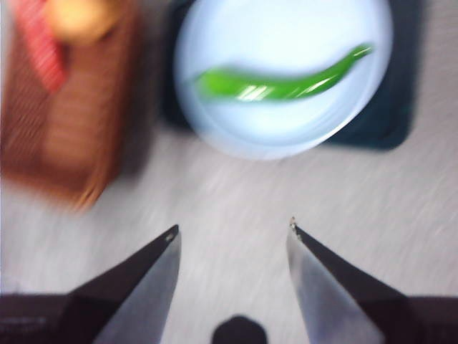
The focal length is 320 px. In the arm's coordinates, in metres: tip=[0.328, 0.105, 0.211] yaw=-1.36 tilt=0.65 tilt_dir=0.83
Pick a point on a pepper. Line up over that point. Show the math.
Pepper: pixel (218, 82)
Going straight down, the gripper lands at: (314, 226)
Gap right in the picture: about -0.080 m
Gap up in the picture: about 0.137 m
Picture right, in the arm's axes = (cos(yaw), sin(yaw)) = (cos(-1.36), sin(-1.36)) = (0.209, -0.978)
Picture up, in the arm's axes = (-sin(yaw), cos(yaw)) = (0.978, 0.209)
Move = gap right * picture right + gap up * picture up = -0.080 * (0.209, -0.978) + 0.137 * (0.978, 0.209) = (0.117, 0.107) m
Target = tip + move = (0.328, 0.105) + (0.117, 0.107) = (0.445, 0.212) m
Distance to move = sqrt(0.117^2 + 0.107^2) = 0.159 m
Already lined up (within 0.02 m)? 0.159 >= 0.02, so no
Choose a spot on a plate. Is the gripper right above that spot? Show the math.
Plate: pixel (275, 37)
Going straight down, the gripper lands at: (314, 226)
Gap right in the picture: about -0.030 m
Gap up in the picture: about 0.188 m
Picture right, in the arm's axes = (cos(yaw), sin(yaw)) = (cos(-1.36), sin(-1.36)) = (0.209, -0.978)
Picture up, in the arm's axes = (-sin(yaw), cos(yaw)) = (0.978, 0.209)
Move = gap right * picture right + gap up * picture up = -0.030 * (0.209, -0.978) + 0.188 * (0.978, 0.209) = (0.178, 0.069) m
Target = tip + move = (0.328, 0.105) + (0.178, 0.069) = (0.506, 0.174) m
Distance to move = sqrt(0.178^2 + 0.069^2) = 0.191 m
Lined up (within 0.02 m)? 0.191 >= 0.02, so no
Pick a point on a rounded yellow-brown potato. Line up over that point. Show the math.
Rounded yellow-brown potato: pixel (76, 21)
Going straight down, the gripper lands at: (314, 226)
Gap right in the picture: about -0.244 m
Gap up in the picture: about 0.221 m
Picture right, in the arm's axes = (cos(yaw), sin(yaw)) = (cos(-1.36), sin(-1.36)) = (0.209, -0.978)
Picture up, in the arm's axes = (-sin(yaw), cos(yaw)) = (0.978, 0.209)
Move = gap right * picture right + gap up * picture up = -0.244 * (0.209, -0.978) + 0.221 * (0.978, 0.209) = (0.165, 0.285) m
Target = tip + move = (0.328, 0.105) + (0.165, 0.285) = (0.493, 0.390) m
Distance to move = sqrt(0.165^2 + 0.285^2) = 0.329 m
Already lined up (within 0.02 m)? 0.329 >= 0.02, so no
